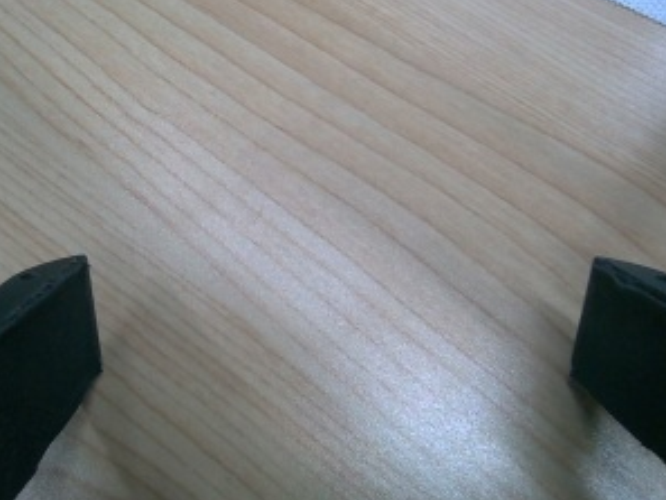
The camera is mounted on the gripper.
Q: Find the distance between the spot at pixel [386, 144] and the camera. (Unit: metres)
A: 0.123 metres
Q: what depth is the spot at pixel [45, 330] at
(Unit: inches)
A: 2.6 inches
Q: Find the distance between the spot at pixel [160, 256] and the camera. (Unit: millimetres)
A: 106 millimetres
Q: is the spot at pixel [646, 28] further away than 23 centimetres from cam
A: no
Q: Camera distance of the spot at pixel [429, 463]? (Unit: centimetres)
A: 9.3 centimetres
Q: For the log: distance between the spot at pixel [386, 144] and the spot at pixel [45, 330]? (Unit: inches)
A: 3.4 inches
